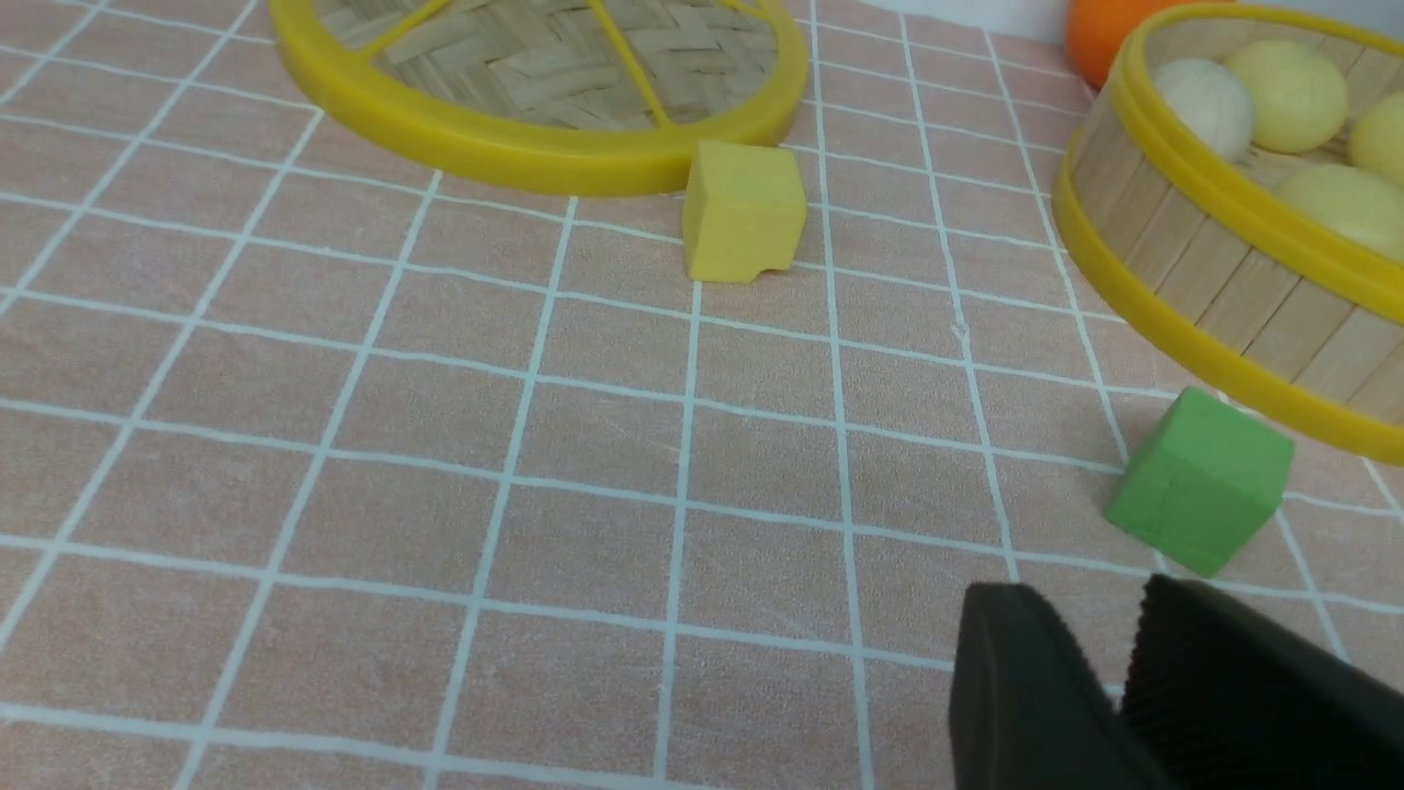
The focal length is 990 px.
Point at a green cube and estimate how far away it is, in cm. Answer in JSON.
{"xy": [1200, 483], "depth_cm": 29.3}
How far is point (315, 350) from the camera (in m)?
0.30
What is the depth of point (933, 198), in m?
0.43
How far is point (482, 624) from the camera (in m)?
0.25
